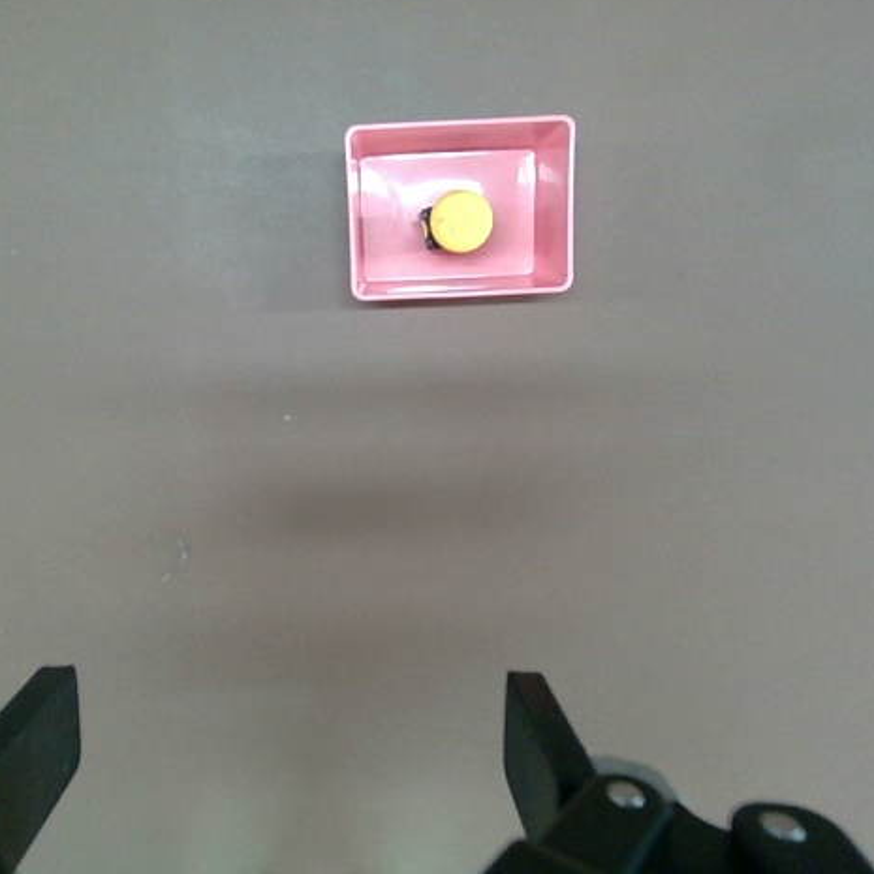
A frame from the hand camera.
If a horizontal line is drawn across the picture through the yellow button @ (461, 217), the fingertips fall below it.
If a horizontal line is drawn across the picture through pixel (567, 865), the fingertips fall above it.
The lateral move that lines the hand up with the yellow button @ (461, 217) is 0.08m to the right.
